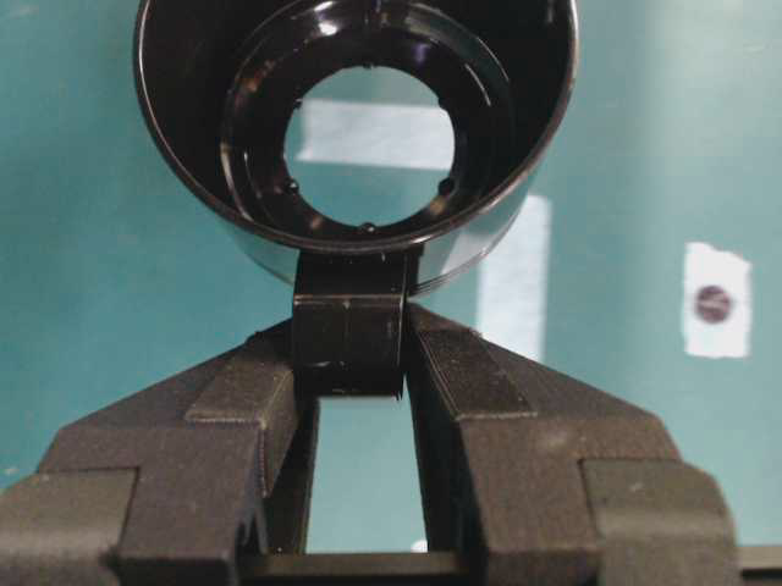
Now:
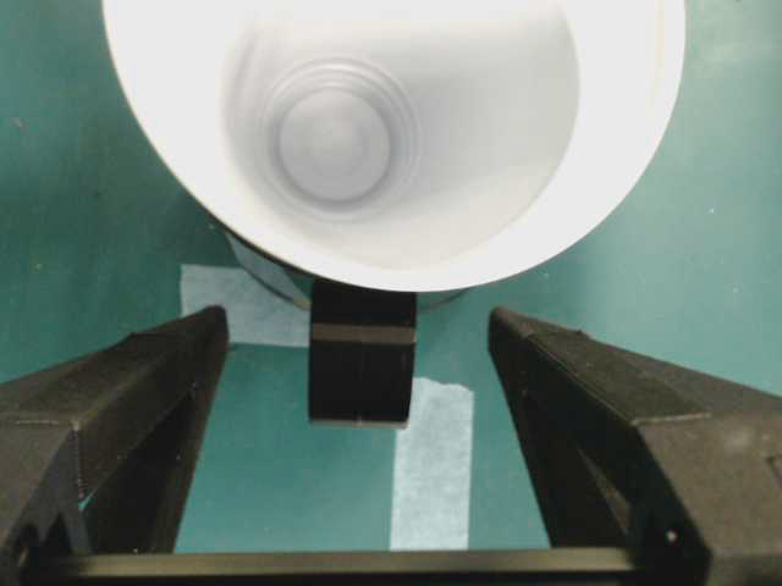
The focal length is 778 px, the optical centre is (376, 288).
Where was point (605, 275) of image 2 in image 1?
[663, 104]
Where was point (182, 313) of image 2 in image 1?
[308, 135]
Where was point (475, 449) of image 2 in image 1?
[550, 247]
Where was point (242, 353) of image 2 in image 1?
[357, 168]
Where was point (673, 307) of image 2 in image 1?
[721, 131]
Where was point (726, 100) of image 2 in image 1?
out of view
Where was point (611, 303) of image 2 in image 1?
[668, 128]
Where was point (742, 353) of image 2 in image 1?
[779, 171]
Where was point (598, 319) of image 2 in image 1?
[656, 141]
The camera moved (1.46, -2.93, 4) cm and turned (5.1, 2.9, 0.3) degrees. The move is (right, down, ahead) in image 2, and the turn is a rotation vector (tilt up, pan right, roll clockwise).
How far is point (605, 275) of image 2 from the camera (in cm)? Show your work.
Same point in image 1: (663, 104)
Lens distortion: small
Corrected for the turn = (663, 104) rotated by (-5.1, -2.9, -0.3) degrees = (614, 177)
Parallax in y = 177 − 275 = -98 px
Pixels from centre = 177 − 288 = -111 px
Depth = (focal length × move down − pixels from centre × move ahead) / parallax = (778 × (-2.93) − (-111) × 4) / (-98) = (-2279.54 − (-444)) / (-98) = -1835.54 / (-98) = 18.7 cm
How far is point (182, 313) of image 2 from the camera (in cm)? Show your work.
Same point in image 1: (308, 135)
Lens distortion: small
Corrected for the turn = (308, 135) rotated by (-5.1, -2.9, -0.3) degrees = (269, 206)
Parallax in y = 206 − 313 = -107 px
Pixels from centre = 206 − 288 = -82 px
Depth = (focal length × move down − pixels from centre × move ahead) / parallax = (778 × (-2.93) − (-82) × 4) / (-107) = (-2279.54 − (-328)) / (-107) = -1951.54 / (-107) = 18.2 cm
